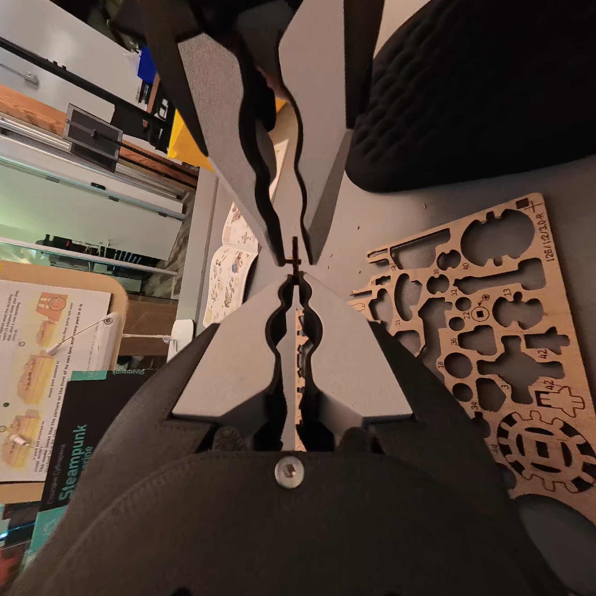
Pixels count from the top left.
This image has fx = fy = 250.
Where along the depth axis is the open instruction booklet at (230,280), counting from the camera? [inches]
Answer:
14.8
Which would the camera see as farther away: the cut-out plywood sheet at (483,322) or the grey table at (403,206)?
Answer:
grey table
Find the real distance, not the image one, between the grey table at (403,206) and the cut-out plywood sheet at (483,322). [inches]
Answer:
3.8
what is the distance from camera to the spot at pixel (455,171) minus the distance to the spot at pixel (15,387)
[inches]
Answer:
-8.7
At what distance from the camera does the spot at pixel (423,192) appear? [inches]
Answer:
6.7
